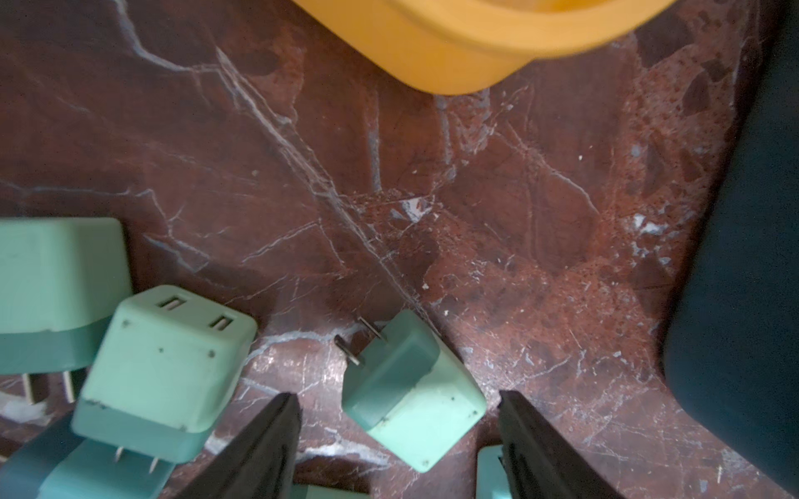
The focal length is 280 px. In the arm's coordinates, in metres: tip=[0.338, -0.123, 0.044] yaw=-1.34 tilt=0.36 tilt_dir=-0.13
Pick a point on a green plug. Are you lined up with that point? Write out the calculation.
Green plug: at (412, 396)
Where the gripper would land: (395, 391)
Gap right in the picture ≈ 0.007 m
Gap up in the picture ≈ -0.003 m
Picture right, in the arm's axes = (cos(yaw), sin(yaw)) = (cos(-1.34), sin(-1.34)) = (0.229, -0.973)
Picture up, in the arm's axes = (-sin(yaw), cos(yaw)) = (0.973, 0.229)
Move = gap right · picture right + gap up · picture up = 0.007 · (0.229, -0.973) + (-0.003) · (0.973, 0.229) = (-0.001, -0.007) m
Target = tip + move = (0.338, -0.123) + (-0.001, -0.007) = (0.337, -0.130) m
Length of the move = √((-0.001)² + (-0.007)²) = 0.007 m
Lined up (within 0.02 m)? 0.007 < 0.02, so yes
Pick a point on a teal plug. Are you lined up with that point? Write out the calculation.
Teal plug: at (65, 285)
Where the gripper would land: (395, 391)
Gap right in the picture ≈ -0.102 m
Gap up in the picture ≈ 0.041 m
Picture right, in the arm's axes = (cos(yaw), sin(yaw)) = (cos(-1.34), sin(-1.34)) = (0.229, -0.973)
Picture up, in the arm's axes = (-sin(yaw), cos(yaw)) = (0.973, 0.229)
Move = gap right · picture right + gap up · picture up = -0.102 · (0.229, -0.973) + 0.041 · (0.973, 0.229) = (0.017, 0.109) m
Target = tip + move = (0.338, -0.123) + (0.017, 0.109) = (0.355, -0.014) m
Length of the move = √(0.017² + 0.109²) = 0.110 m
Lined up (within 0.02 m)? 0.110 ≥ 0.02, so no
